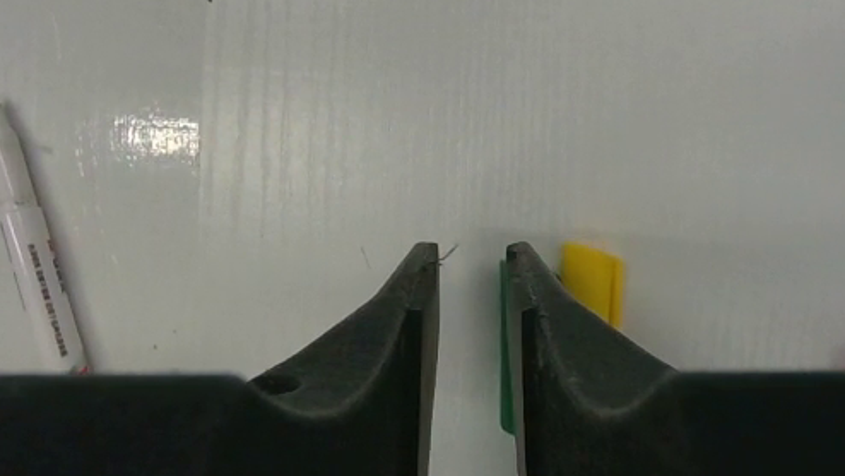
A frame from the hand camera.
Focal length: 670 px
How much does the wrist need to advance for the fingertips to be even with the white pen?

0.7 in

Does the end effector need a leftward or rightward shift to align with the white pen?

left

